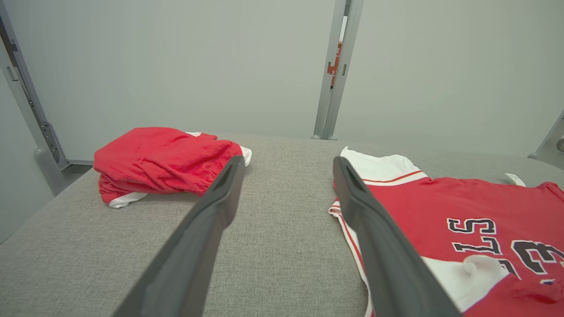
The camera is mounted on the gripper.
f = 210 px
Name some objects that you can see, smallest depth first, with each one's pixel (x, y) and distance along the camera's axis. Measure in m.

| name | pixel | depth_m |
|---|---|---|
| red sports jersey | [497, 249] | 0.246 |
| folded red cloth | [141, 161] | 0.274 |

